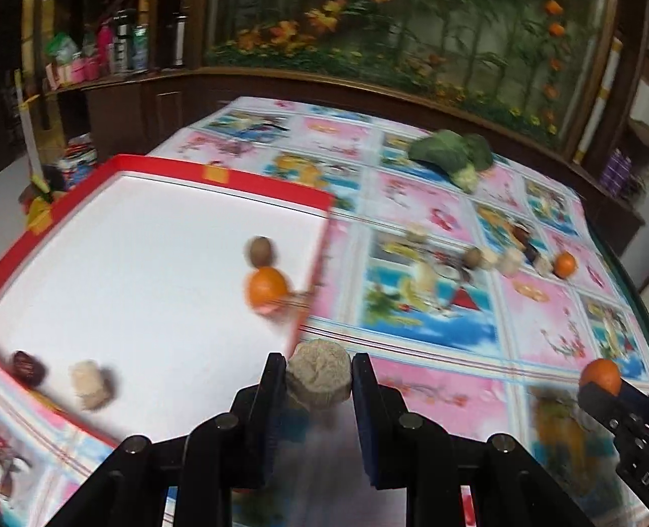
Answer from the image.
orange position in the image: (266, 289)
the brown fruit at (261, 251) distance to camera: 23 cm
